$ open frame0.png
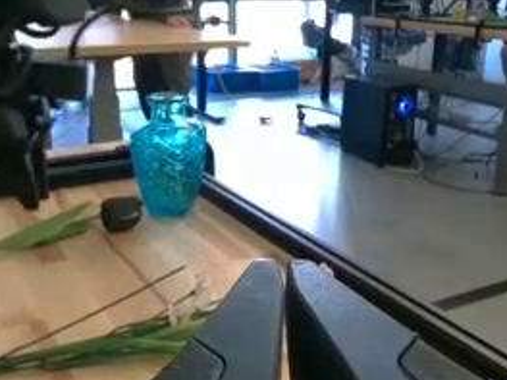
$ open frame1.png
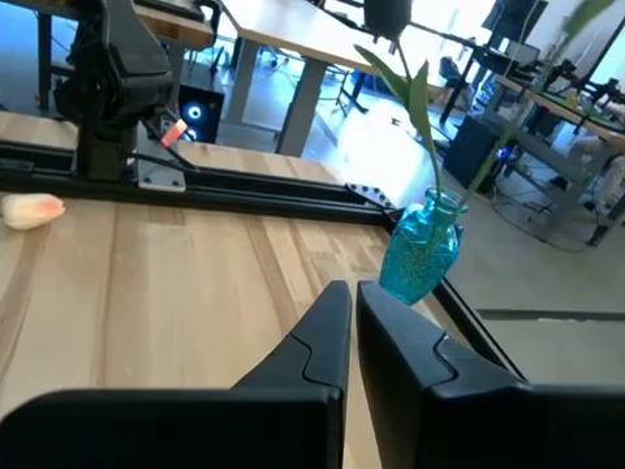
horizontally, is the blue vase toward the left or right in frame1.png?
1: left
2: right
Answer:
2
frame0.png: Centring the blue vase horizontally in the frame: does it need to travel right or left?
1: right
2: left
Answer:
1
